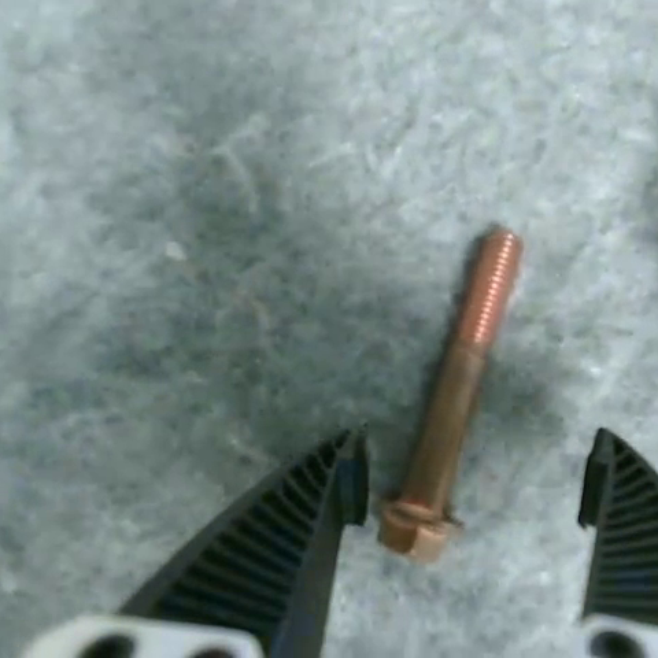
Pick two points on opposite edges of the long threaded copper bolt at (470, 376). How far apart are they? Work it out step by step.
True size: about 7.3 cm
Edges: (407, 554), (519, 239)
Size in pixels = sqrt((519 - 407)^2 + (554 - 239)^2) = 334 px
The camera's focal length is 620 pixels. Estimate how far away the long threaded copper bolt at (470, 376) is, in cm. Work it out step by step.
Depth = focal length * true size / size in pixels = 620 * 7.3 / 334 = 13.6 cm
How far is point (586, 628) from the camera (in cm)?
7.1
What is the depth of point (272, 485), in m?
0.10
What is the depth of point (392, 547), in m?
0.13
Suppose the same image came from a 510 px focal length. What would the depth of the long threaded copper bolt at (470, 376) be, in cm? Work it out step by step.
Depth = focal length * true size / size in pixels = 510 * 7.3 / 334 = 11.1 cm
